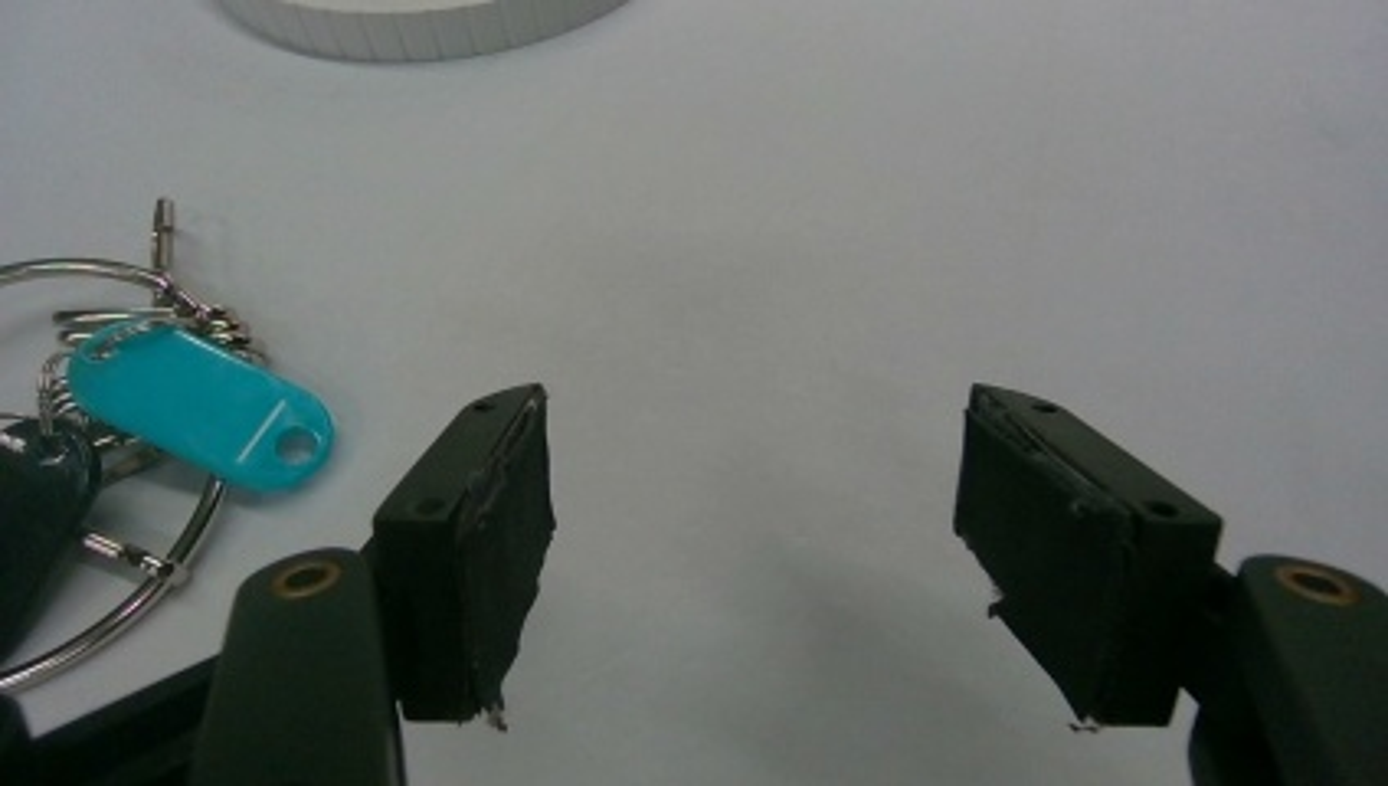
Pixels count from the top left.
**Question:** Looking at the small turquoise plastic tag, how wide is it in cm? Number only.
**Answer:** 2.1

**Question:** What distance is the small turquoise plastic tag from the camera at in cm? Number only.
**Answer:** 13.5

